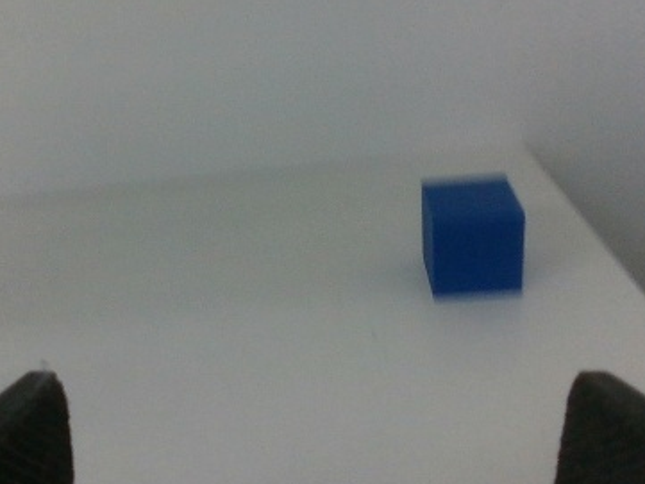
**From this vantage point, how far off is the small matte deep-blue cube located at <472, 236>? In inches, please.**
Estimated at 17.4 in.

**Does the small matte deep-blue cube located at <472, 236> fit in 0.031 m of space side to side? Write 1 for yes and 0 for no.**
0

